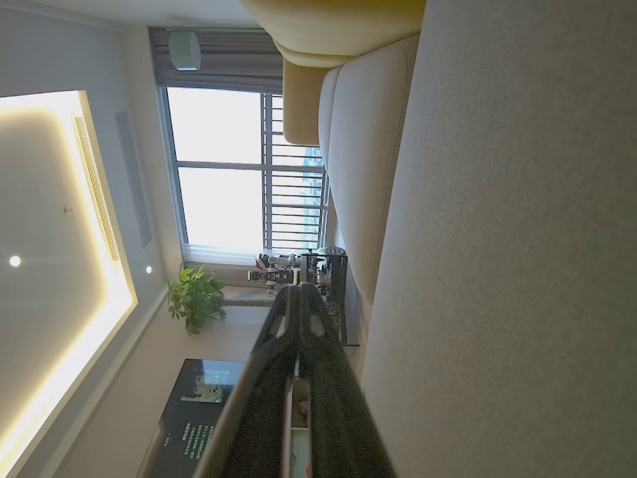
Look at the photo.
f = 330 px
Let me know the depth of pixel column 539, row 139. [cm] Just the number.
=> 15.5
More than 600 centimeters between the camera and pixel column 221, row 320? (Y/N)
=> N
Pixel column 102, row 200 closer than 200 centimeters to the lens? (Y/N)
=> N
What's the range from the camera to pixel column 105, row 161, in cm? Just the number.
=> 277.4
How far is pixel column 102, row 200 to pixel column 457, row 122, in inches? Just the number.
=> 122.4
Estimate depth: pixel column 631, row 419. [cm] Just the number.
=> 11.5
